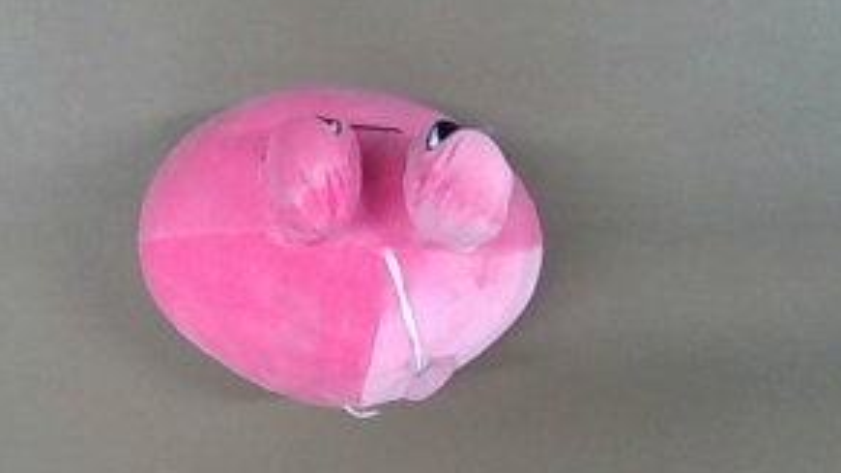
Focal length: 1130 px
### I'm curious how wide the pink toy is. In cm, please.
About 17.4 cm, judging by the image.

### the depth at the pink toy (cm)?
It's 45.0 cm away.

